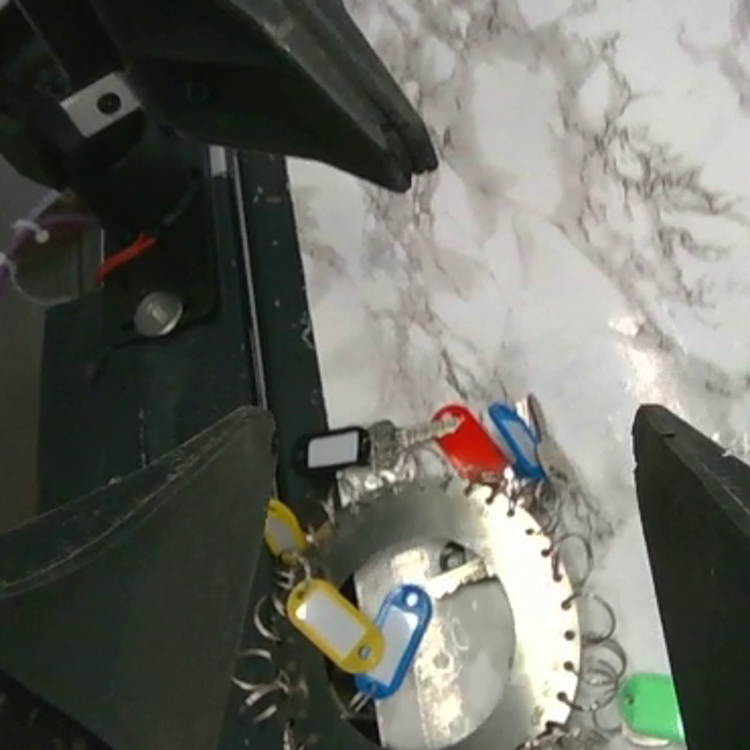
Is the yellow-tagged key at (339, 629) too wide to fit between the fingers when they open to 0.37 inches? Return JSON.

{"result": true}

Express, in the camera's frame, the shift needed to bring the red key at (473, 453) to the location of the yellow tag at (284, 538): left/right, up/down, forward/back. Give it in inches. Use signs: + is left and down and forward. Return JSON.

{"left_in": 3.4, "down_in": 1.5, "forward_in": -0.3}

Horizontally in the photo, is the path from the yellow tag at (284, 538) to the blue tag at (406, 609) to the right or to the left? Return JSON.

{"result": "right"}

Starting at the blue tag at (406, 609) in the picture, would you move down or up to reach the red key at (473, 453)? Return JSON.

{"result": "up"}

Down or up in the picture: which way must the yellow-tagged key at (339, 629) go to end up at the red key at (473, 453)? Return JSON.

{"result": "up"}

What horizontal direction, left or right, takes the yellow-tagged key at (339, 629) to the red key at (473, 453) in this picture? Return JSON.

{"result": "right"}

